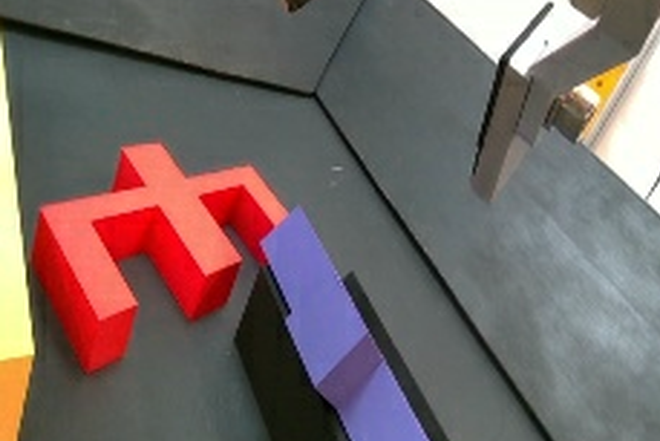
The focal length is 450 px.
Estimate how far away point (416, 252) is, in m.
0.481
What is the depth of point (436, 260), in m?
0.464
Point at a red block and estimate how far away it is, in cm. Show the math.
Position in the image: (154, 211)
Endpoints: (48, 291), (260, 182)
Size in the image = sqrt((260 - 48)^2 + (291 - 182)^2) = 238 px
True size ≈ 15.3 cm
Distance from the camera = focal length * true size / size in the image = 450 * 15.3 / 238 = 28.9 cm
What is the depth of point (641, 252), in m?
0.422
